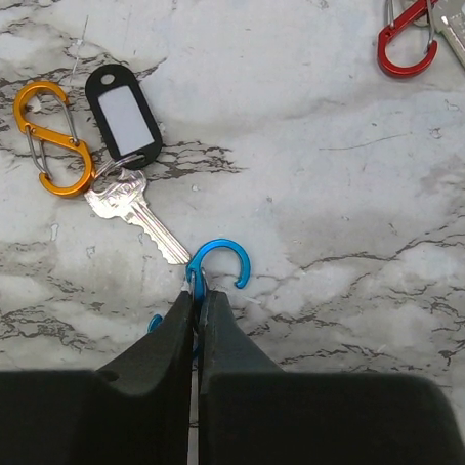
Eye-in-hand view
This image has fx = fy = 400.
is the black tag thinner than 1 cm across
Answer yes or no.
no

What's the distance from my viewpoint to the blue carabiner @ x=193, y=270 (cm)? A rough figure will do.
15

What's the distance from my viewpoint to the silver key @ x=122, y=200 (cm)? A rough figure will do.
16

